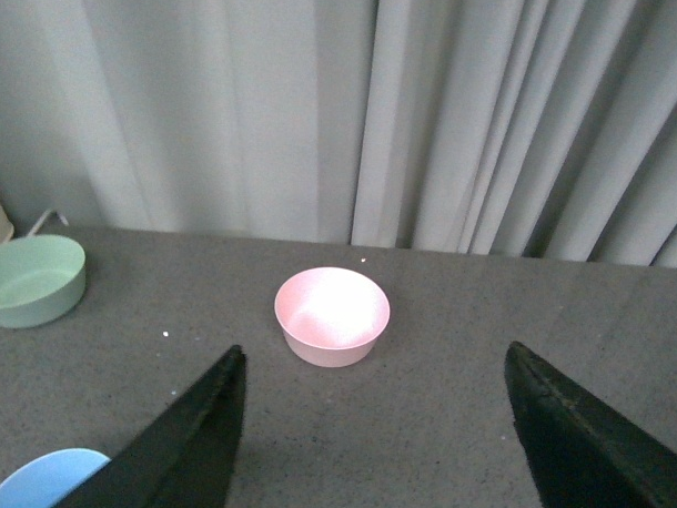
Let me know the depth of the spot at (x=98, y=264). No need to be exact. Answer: It's roughly 57 centimeters from the lens.
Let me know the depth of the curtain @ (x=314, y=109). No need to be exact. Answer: It's roughly 51 centimeters from the lens.
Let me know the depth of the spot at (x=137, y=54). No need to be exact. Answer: It's roughly 48 centimeters from the lens.
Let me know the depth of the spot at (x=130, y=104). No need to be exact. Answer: It's roughly 51 centimeters from the lens.
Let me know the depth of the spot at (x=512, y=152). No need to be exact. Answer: It's roughly 52 centimeters from the lens.
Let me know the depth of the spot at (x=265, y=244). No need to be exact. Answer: It's roughly 63 centimeters from the lens.
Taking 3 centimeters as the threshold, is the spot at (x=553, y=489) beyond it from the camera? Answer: yes
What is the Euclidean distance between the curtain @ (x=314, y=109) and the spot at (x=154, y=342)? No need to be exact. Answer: About 31 centimeters, straight-line.
